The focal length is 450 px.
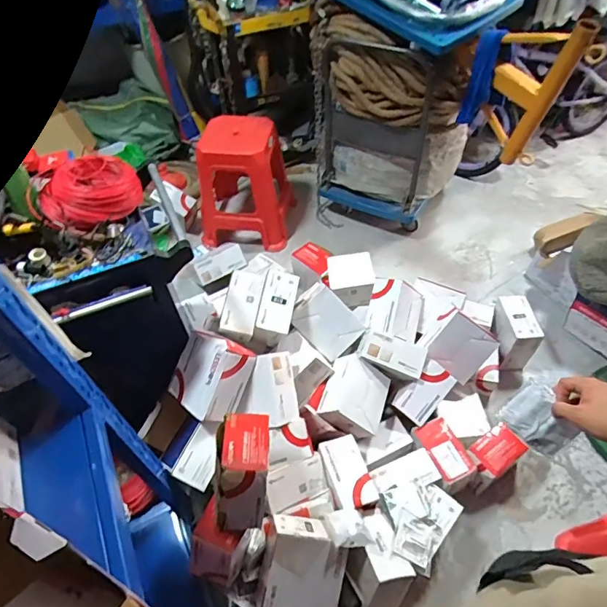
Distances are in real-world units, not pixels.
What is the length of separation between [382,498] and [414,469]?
14.6cm

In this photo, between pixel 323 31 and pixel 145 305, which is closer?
pixel 145 305

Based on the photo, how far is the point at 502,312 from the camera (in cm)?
162.2

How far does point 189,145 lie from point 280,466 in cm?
205.0

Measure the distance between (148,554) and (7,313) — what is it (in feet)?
3.08

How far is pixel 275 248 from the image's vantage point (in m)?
2.28

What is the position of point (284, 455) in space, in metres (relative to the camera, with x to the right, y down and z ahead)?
(-0.051, 0.408, 1.215)

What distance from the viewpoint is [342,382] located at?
133.5 centimetres

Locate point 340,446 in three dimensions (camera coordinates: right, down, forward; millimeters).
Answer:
(105, 404, 1277)

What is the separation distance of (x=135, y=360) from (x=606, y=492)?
1.52 metres

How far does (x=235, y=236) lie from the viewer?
2.24 meters

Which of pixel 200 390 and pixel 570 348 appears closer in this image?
pixel 200 390

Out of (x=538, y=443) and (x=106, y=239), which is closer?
(x=538, y=443)

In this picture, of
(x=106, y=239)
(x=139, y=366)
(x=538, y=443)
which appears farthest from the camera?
(x=139, y=366)

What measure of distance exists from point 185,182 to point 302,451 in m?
1.88

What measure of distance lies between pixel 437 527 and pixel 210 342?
2.507 ft

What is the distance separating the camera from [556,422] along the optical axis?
2.238 feet

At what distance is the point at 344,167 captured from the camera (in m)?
2.17

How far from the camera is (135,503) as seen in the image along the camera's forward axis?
1.30 meters

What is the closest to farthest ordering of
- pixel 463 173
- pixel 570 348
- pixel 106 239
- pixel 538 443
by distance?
pixel 538 443, pixel 106 239, pixel 570 348, pixel 463 173

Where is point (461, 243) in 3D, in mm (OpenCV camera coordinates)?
(785, -300, 2242)

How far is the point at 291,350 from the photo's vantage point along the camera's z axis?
4.728 ft

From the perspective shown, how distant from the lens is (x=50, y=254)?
101.0 centimetres
